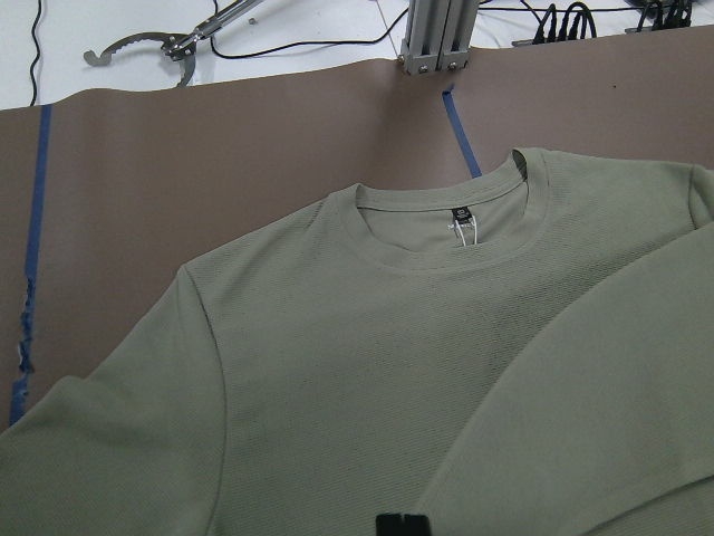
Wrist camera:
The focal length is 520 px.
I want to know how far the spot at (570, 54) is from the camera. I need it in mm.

576 mm

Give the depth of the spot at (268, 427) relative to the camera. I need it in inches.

14.5 in

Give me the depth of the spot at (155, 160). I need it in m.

0.486 m

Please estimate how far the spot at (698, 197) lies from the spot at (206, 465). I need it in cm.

48.5 cm

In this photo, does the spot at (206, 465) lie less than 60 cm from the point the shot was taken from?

Yes

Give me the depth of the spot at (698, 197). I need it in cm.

48.1 cm

